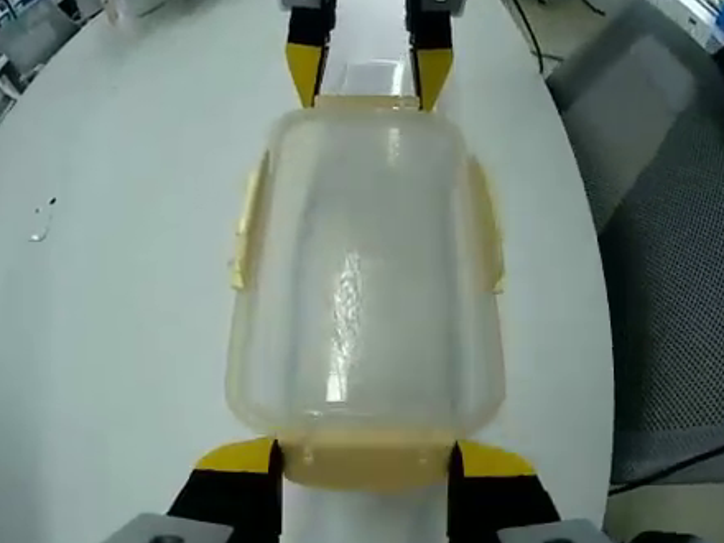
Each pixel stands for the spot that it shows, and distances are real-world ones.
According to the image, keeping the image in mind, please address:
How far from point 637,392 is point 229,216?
0.37m

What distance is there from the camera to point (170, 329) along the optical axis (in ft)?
0.78

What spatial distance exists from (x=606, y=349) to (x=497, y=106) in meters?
0.26

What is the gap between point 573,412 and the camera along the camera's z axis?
7.72 inches

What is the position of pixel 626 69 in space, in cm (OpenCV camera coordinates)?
(28.0, -21.9, 24.4)

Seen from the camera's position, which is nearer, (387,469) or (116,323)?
(387,469)

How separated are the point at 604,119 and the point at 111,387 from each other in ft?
1.78

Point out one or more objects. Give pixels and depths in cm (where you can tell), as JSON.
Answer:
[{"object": "clear container", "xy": [362, 285]}, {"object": "office chair", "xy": [703, 285]}, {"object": "end latch", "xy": [367, 458], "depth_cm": 10.7}, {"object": "yellow side latches", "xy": [242, 227]}, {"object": "white counter", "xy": [94, 300], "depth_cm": 25.0}]

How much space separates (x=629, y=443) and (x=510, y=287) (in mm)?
170

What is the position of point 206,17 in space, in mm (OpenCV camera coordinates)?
(-286, -466, 464)

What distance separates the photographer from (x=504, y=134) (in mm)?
297

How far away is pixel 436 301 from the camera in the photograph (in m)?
0.18

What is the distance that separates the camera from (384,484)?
0.344 ft

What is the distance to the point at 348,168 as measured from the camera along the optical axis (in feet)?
0.66

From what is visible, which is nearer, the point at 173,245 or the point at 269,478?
the point at 269,478

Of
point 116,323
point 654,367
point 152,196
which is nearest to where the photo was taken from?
point 654,367

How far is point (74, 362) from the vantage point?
0.746 ft

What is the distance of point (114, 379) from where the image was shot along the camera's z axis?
0.727 feet
